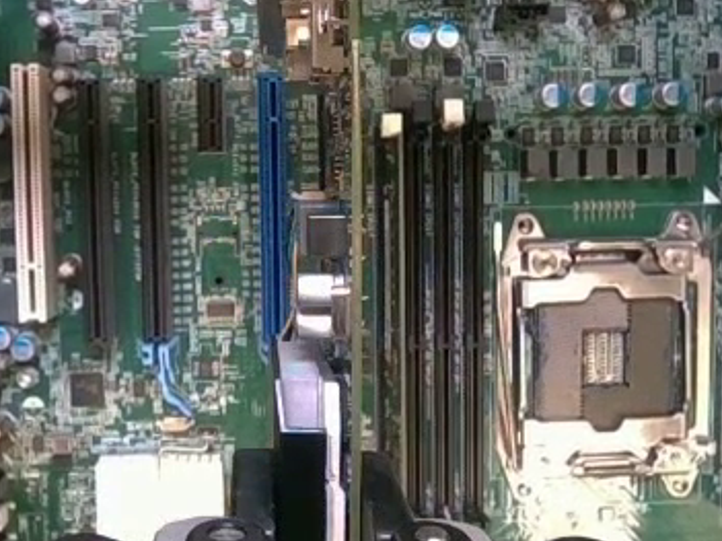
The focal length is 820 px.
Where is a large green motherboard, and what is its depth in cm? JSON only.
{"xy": [145, 373], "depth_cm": 28.4}
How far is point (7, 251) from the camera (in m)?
0.280
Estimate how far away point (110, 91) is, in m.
0.278
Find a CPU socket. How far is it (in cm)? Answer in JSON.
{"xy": [603, 321], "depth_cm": 28.3}
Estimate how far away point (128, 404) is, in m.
0.285
